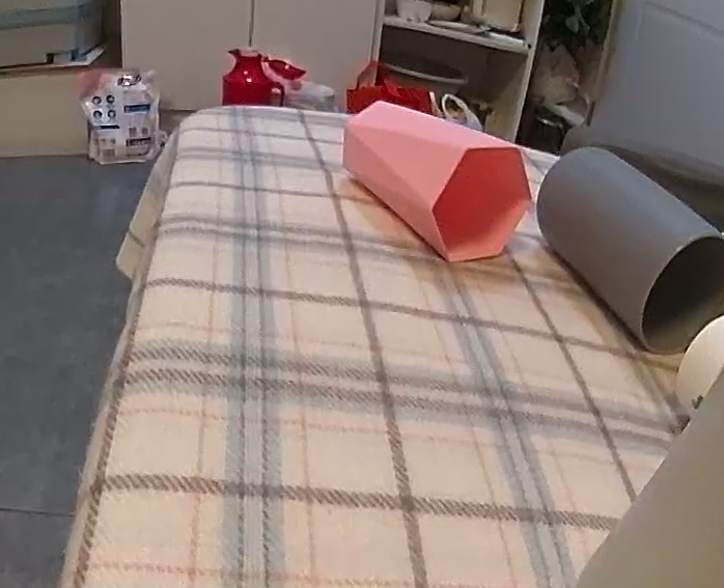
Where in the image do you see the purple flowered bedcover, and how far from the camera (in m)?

Not visible.

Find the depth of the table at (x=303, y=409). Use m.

0.210 metres.

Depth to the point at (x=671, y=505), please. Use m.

0.141 metres.

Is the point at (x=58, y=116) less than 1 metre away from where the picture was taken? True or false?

False.

